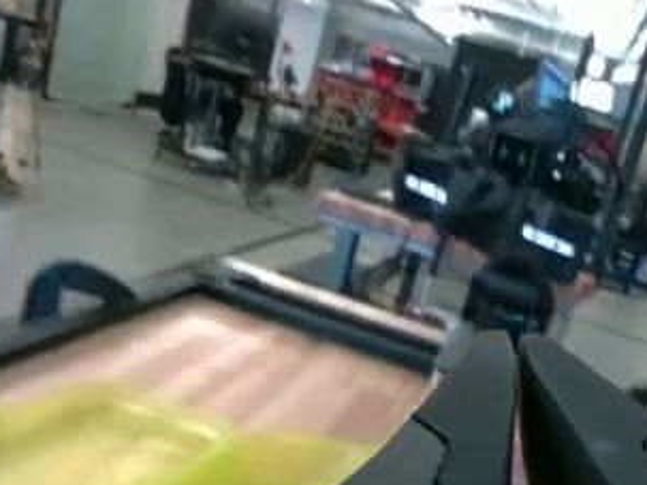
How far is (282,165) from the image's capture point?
529.9 cm

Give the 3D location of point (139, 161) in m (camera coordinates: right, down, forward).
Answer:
(-1.376, -0.627, 5.734)

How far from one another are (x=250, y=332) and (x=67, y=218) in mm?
3588

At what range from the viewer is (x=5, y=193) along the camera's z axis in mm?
4291

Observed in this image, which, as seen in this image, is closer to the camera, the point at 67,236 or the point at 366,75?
the point at 67,236

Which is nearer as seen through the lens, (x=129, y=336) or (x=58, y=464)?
(x=58, y=464)

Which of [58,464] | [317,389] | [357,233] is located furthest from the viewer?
[357,233]

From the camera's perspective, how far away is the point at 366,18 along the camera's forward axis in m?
5.07

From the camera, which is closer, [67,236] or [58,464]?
[58,464]

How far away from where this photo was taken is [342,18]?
16.808 ft

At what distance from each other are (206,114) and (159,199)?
877mm

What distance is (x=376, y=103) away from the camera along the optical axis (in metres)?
5.08

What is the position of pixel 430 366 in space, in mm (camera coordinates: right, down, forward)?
(126, 145, 799)

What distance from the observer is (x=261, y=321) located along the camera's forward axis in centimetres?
84.7

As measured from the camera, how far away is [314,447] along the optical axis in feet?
1.70

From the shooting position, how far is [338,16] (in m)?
5.13

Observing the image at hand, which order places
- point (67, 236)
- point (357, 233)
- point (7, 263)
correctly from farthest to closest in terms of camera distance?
point (67, 236), point (7, 263), point (357, 233)

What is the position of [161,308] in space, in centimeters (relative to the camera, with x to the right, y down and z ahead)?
(-17.5, 7.4, 82.0)

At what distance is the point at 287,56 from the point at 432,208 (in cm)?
487.4

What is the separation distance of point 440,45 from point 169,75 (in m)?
2.09

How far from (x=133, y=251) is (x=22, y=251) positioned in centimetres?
52.9

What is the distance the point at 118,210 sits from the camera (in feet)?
14.91

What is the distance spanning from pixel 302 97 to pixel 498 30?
151.4 centimetres
